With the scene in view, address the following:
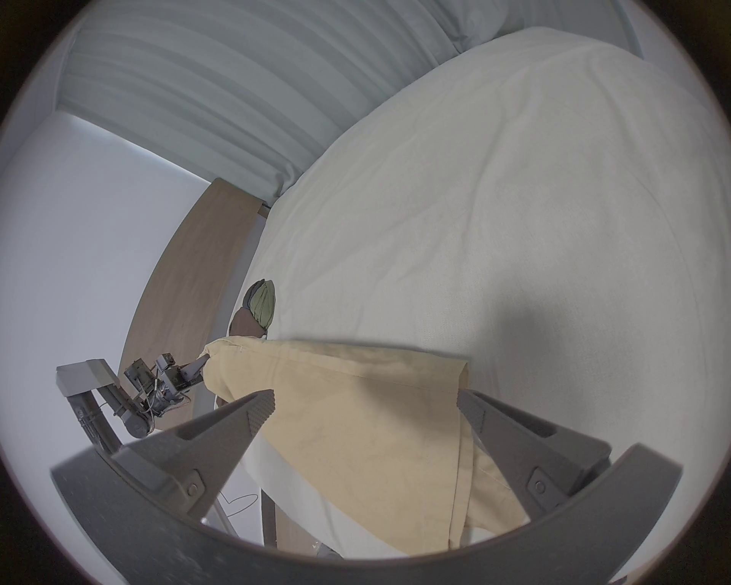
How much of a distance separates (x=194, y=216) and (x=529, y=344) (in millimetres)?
1471

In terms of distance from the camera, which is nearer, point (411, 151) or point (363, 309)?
point (363, 309)

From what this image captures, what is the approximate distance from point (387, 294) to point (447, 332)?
0.327ft

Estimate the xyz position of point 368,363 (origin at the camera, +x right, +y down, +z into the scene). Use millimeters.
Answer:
(3, 59, 160)

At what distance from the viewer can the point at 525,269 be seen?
150 mm

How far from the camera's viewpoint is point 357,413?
0.479 ft

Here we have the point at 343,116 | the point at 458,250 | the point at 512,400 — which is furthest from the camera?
the point at 343,116

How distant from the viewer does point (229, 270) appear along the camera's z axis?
0.995m

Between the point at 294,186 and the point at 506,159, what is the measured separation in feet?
3.899

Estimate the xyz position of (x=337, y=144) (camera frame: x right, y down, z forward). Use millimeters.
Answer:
(-141, -763, 862)

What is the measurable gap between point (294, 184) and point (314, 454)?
1.341 metres

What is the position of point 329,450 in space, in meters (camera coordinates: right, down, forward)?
(-0.032, 0.143, 0.150)

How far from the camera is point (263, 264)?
2.674 ft

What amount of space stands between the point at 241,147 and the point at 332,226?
1.083 m

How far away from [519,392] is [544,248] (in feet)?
0.421

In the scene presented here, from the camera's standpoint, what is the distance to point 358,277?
0.320 m

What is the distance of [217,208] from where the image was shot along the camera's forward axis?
3.338 feet

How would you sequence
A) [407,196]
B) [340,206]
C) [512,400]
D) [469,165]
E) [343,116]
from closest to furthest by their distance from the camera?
[512,400]
[469,165]
[407,196]
[340,206]
[343,116]

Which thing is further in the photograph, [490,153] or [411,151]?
[411,151]

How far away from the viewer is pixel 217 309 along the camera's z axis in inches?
35.48

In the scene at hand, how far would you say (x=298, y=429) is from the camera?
0.170 meters

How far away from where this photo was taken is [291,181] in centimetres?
116.8

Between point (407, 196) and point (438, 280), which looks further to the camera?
point (407, 196)
